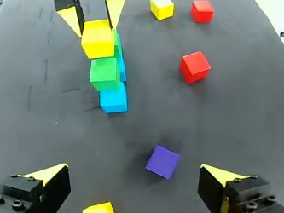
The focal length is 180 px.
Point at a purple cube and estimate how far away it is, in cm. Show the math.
Position in the image: (161, 162)
Edges: (157, 175), (169, 149)
Size in pixels = √((169 - 157)² + (175 - 149)²) = 29 px
Actual size ≈ 3.2 cm
Distance from the camera = focal length · actual size / size in pixels = 180 · 3.2 / 29 = 19.9 cm
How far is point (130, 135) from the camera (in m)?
0.233
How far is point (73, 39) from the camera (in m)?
0.297
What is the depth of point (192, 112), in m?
0.235
